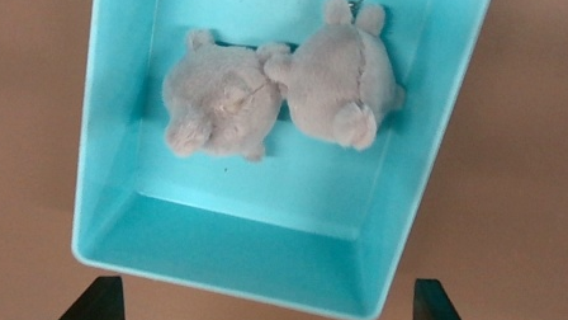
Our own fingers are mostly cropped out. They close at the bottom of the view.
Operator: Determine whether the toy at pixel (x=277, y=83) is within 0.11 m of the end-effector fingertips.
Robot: Nope
